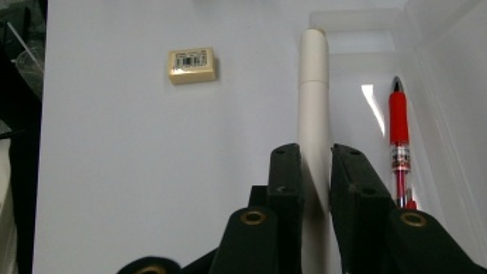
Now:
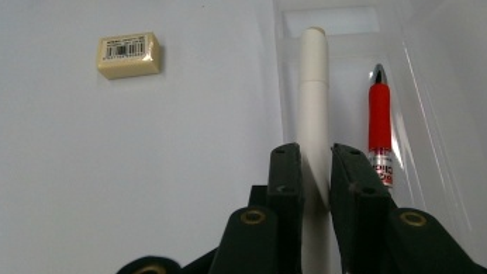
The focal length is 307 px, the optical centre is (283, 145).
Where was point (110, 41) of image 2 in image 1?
[178, 53]
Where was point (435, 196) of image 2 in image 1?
[444, 182]
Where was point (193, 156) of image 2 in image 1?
[247, 148]
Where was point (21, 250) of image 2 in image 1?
[111, 220]
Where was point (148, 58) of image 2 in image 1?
[209, 68]
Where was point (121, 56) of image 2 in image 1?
[188, 66]
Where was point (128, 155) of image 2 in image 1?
[194, 146]
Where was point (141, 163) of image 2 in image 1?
[205, 153]
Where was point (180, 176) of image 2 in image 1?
[238, 163]
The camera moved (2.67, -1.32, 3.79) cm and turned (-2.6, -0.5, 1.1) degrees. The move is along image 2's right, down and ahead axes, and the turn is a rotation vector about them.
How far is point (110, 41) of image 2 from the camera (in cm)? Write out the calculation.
Same point in image 1: (178, 53)
Lens distortion: small
Without the rotation = (178, 53) rotated by (2.6, 0.5, -1.1) degrees = (178, 40)
Disparity in x = 178 - 110 = 68 px
Pixels from centre = 178 - 283 = -105 px
Depth = (focal length * move right - pixels from centre * move ahead) / disparity = (307 * 2.67 - (-105) * 3.79) / 68 = (819.69 - (-397.95)) / 68 = 1217.64 / 68 = 17.9 cm
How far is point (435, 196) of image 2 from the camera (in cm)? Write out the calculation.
Same point in image 1: (444, 182)
Lens distortion: small
Without the rotation = (444, 182) rotated by (2.6, 0.5, -1.1) degrees = (447, 165)
Disparity in y = 165 - 196 = -31 px
Pixels from centre = 165 - 145 = 20 px
Depth = (focal length * move down - pixels from centre * move ahead) / disparity = (307 * (-1.32) - 20 * 3.79) / (-31) = (-405.24 - 75.8) / (-31) = -481.04 / (-31) = 15.5 cm
